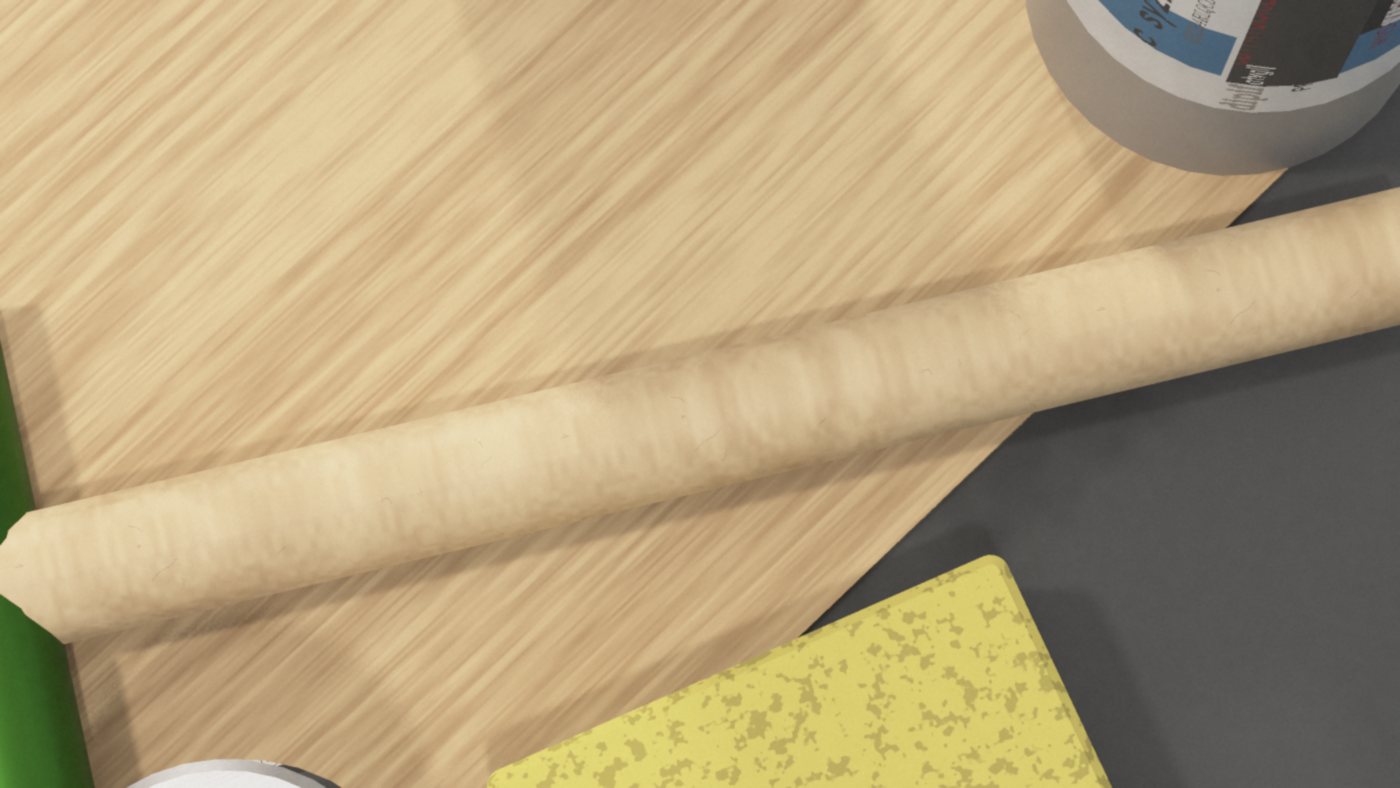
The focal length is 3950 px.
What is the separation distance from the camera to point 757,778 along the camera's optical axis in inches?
26.75

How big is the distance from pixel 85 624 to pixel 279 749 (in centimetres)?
4.3

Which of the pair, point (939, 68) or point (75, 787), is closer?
point (75, 787)

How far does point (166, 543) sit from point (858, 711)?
12.5 centimetres

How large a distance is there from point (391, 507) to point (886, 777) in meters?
0.100

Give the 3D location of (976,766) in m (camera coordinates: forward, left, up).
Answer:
(0.680, -0.048, -0.064)

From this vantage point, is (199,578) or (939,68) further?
(939,68)

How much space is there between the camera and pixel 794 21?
74.5cm

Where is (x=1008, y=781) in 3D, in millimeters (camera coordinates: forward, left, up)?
(680, -53, -67)

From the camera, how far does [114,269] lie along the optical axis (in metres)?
0.734

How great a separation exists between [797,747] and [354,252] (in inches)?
5.15

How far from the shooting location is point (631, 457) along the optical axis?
2.300 feet

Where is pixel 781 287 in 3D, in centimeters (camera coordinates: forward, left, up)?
(73.3, -1.5, 2.0)

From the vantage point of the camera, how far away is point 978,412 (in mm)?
709

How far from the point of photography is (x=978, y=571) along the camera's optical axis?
27.09 inches

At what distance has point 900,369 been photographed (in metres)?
0.704

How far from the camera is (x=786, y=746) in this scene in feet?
2.234

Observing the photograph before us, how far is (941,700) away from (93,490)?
0.533 feet

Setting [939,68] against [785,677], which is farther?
[939,68]

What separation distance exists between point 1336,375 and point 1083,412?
0.048m

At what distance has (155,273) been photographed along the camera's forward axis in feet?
2.406
